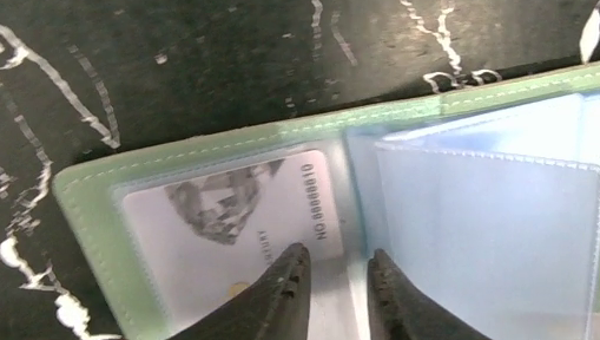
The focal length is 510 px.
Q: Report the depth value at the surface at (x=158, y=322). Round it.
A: 16 centimetres
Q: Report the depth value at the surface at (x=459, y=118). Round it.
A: 13 centimetres
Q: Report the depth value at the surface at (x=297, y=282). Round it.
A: 13 centimetres
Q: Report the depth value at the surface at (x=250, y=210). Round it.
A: 14 centimetres
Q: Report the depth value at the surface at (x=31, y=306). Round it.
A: 16 centimetres
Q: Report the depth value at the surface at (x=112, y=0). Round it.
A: 12 centimetres
